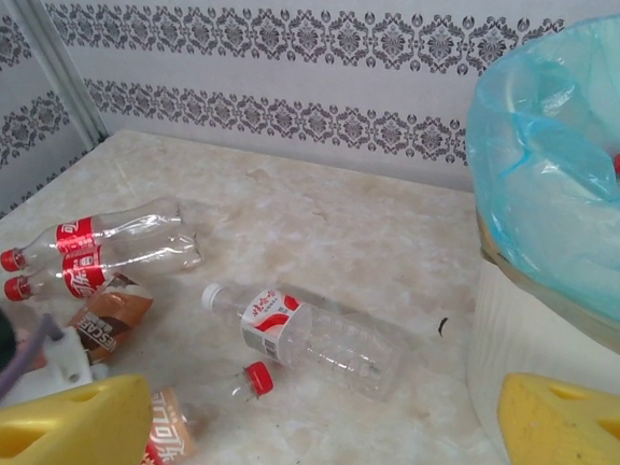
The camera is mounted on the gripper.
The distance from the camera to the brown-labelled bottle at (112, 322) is 46.2 cm.
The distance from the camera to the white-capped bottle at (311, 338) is 42.6 cm.
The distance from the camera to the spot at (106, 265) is 52.4 cm.
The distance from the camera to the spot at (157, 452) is 33.8 cm.
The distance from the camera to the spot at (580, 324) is 19.1 cm.
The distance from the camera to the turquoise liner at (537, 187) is 18.1 cm.
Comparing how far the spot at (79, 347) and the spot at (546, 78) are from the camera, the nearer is the spot at (546, 78).
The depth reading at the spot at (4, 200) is 77.7 cm.
